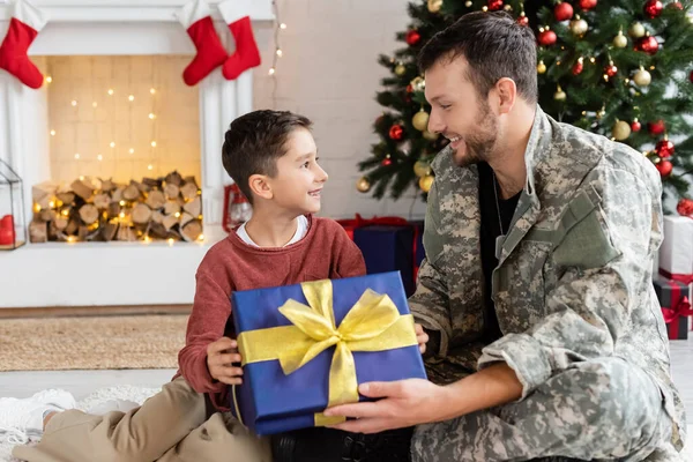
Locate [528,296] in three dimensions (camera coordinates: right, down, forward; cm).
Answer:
(38, 14, 183)

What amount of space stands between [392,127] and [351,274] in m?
1.53

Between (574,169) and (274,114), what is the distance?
67 cm

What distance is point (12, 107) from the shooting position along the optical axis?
12.4 ft

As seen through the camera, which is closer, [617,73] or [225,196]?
[617,73]

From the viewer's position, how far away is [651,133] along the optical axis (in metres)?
3.25

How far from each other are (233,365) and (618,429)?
704 mm

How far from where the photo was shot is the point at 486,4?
320cm

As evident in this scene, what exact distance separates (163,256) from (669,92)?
235cm

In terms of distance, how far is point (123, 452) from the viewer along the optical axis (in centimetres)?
195

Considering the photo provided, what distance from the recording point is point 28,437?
232cm

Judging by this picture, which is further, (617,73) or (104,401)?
(617,73)

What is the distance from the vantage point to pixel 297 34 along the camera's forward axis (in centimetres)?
404

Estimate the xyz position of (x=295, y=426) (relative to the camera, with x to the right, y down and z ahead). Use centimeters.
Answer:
(-9, 35, 158)

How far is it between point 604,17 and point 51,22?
7.45 feet

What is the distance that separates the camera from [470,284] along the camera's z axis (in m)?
1.94

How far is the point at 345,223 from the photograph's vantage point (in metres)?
3.73

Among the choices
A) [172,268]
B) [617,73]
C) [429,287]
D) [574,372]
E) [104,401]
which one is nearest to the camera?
[574,372]

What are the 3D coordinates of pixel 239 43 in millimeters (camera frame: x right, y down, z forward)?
(-455, -798, 3730)

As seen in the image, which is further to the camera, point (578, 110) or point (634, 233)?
point (578, 110)

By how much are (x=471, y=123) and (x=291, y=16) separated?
2.38 metres

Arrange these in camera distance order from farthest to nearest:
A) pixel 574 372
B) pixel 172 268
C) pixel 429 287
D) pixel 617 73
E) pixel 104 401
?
pixel 172 268, pixel 617 73, pixel 104 401, pixel 429 287, pixel 574 372

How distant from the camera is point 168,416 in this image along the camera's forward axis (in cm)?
196
